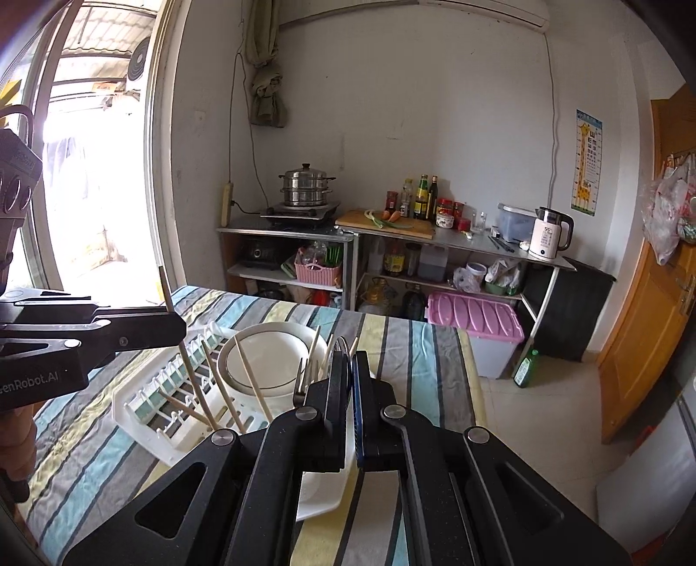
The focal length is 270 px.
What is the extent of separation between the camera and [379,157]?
4.597 feet

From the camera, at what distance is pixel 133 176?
3.004 ft

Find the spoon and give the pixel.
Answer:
(342, 344)

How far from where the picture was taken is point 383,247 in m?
1.481

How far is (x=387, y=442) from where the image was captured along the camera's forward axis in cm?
6.9

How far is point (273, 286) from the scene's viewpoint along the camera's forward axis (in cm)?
160.1

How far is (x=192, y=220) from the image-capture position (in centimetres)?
109.8

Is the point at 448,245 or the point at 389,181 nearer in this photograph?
the point at 448,245

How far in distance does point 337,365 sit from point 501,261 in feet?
4.739

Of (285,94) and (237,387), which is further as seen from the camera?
(285,94)

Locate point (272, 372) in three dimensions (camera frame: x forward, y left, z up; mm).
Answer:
(355, 103, -113)

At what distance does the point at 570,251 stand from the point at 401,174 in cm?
122.8

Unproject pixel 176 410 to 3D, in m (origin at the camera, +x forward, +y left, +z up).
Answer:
(0.311, 0.251, -0.175)

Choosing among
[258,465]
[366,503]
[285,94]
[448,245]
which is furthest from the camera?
[285,94]

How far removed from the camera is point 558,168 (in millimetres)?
1098

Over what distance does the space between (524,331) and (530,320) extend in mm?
78

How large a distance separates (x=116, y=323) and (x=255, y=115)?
169.0cm

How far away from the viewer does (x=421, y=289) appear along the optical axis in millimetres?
1618

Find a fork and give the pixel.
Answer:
[305,379]
